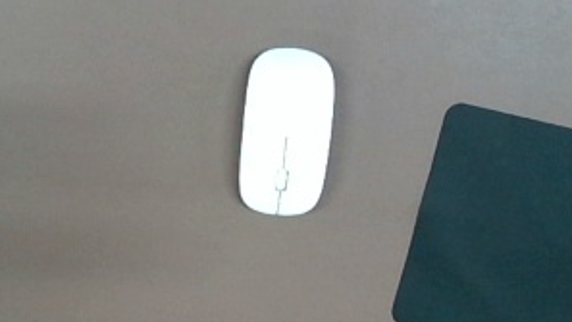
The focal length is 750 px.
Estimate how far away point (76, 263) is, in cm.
52.5
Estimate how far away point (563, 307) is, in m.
0.53
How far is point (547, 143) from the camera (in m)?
0.51
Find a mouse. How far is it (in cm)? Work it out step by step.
Location: (289, 91)
Edges: (279, 215), (294, 48)
Size in the image = √((294 − 279)² + (215 − 48)²) = 168 px
True size ≈ 11.2 cm
Depth = focal length × true size / size in the image = 750 × 11.2 / 168 = 50.0 cm
